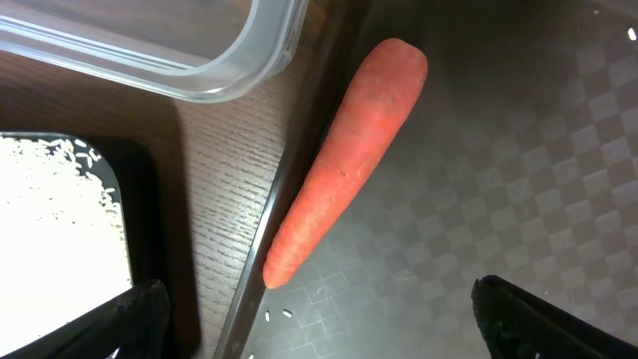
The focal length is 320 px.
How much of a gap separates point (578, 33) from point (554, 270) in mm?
125

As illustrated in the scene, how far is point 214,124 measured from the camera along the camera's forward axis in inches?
6.85

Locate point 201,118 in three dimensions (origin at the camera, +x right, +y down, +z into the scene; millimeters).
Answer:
(-64, -33, 174)

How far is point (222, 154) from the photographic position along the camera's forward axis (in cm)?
17.8

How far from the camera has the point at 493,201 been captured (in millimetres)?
174

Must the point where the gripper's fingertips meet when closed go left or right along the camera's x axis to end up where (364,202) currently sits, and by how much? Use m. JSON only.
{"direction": "right", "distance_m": 0.025}

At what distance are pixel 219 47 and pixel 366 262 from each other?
14.2cm

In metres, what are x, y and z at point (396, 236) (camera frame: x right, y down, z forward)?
(0.042, 0.032, 0.183)

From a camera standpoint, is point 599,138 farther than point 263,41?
Yes

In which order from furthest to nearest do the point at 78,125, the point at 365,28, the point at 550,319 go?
the point at 78,125 > the point at 365,28 > the point at 550,319

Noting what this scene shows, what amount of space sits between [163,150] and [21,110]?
0.082 m

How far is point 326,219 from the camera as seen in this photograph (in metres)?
0.158

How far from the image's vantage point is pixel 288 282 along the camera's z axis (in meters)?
0.195

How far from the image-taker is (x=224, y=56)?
0.230 ft

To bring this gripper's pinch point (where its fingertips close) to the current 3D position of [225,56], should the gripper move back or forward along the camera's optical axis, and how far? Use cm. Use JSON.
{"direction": "back", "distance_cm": 2.6}

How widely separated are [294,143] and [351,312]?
0.353 feet

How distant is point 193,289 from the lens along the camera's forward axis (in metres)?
0.200

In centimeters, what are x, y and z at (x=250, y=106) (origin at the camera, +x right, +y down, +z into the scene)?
(-3.7, -3.9, 17.1)

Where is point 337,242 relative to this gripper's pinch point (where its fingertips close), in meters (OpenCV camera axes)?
(0.010, 0.002, 0.091)

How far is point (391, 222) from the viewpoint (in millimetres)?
182

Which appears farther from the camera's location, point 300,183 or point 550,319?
point 300,183

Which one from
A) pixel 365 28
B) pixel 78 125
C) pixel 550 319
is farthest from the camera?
pixel 78 125

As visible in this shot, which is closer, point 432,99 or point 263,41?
point 263,41

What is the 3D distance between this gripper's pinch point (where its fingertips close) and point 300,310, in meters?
0.113

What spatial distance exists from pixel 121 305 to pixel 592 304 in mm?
236

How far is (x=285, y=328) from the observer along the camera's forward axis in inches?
7.93

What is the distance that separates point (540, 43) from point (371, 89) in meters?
0.091
